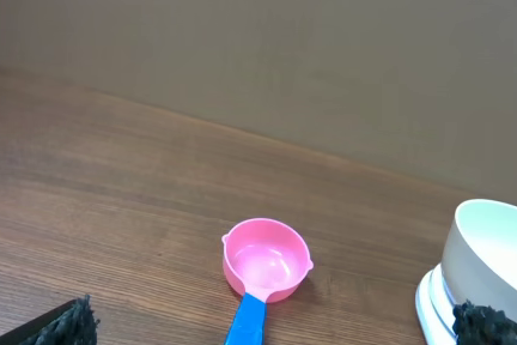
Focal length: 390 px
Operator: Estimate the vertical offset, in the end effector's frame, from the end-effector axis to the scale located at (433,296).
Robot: down by 16.5 centimeters
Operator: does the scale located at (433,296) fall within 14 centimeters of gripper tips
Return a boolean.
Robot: false
